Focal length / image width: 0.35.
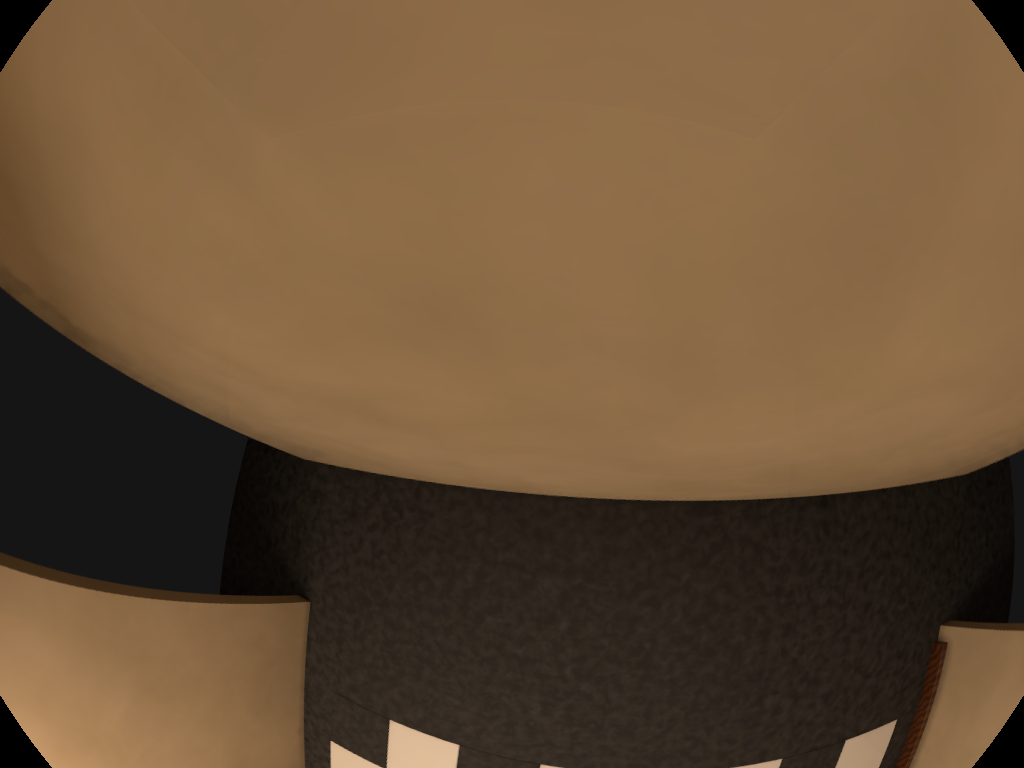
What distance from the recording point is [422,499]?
150.4 cm

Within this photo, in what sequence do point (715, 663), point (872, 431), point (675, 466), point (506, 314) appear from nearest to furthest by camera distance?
point (506, 314), point (872, 431), point (675, 466), point (715, 663)

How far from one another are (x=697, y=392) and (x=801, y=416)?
0.631 feet

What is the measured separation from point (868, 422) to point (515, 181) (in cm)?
60.3

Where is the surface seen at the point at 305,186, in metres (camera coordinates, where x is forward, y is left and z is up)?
(0.168, 0.123, 0.118)

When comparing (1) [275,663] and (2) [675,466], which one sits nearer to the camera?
(2) [675,466]

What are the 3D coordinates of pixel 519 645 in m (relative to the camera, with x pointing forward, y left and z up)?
(1.145, -0.029, -1.013)

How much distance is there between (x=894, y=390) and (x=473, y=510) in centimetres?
142.1

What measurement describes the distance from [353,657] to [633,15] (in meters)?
2.00

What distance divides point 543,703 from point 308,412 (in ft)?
4.41

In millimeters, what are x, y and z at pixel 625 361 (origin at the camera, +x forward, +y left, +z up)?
(320, -104, 21)

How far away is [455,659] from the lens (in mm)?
1167

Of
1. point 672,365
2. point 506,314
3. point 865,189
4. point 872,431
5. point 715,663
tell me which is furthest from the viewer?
point 715,663

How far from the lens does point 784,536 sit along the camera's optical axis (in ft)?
3.42

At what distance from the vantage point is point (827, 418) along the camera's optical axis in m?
0.37

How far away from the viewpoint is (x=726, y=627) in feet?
3.18

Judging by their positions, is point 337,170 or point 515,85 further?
point 337,170

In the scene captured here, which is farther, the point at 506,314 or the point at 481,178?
the point at 506,314

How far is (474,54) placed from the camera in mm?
101

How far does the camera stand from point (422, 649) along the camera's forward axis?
1.21m

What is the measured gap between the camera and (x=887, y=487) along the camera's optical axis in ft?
3.04

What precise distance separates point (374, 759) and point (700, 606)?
1684mm

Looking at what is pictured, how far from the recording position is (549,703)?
100.7 centimetres
